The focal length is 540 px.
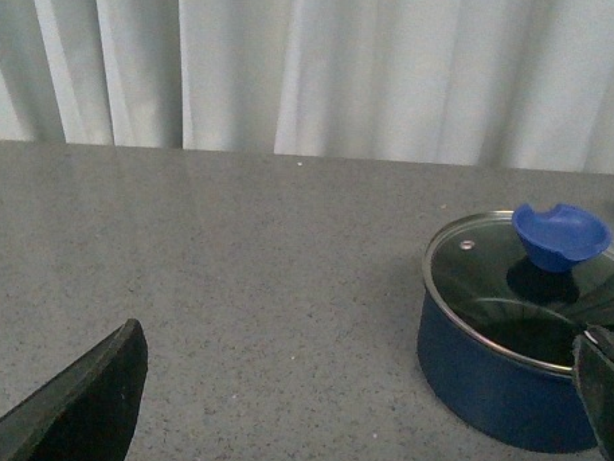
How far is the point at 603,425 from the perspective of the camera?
92 millimetres

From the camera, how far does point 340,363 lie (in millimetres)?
413

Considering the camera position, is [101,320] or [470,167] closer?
[101,320]

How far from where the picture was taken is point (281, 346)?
0.427m

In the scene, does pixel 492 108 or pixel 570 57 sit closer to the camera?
pixel 570 57

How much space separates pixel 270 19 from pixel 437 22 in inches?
7.89

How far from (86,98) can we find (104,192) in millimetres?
157

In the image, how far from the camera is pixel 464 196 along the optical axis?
2.135ft

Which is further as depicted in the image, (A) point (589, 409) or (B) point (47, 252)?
(B) point (47, 252)

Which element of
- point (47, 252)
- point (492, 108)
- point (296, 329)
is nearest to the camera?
point (296, 329)

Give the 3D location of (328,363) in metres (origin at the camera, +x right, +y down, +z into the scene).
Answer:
(0.017, 0.102, 0.412)

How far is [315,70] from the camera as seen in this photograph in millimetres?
671

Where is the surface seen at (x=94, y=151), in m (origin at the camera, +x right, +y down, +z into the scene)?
(-0.299, -0.112, 0.754)

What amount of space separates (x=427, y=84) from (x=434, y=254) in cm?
33.7

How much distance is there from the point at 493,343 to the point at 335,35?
45.7cm

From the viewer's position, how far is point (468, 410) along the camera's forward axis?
1.176 ft

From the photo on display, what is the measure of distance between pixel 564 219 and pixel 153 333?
32.1cm

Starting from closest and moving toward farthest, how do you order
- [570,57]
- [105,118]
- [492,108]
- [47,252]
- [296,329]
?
[296,329]
[47,252]
[570,57]
[492,108]
[105,118]

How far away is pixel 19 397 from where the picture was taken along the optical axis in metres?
0.382

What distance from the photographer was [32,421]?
0.072m

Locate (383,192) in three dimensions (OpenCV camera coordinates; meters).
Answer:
(0.093, -0.046, 0.655)

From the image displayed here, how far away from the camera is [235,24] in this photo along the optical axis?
2.136ft

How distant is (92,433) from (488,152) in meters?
0.719
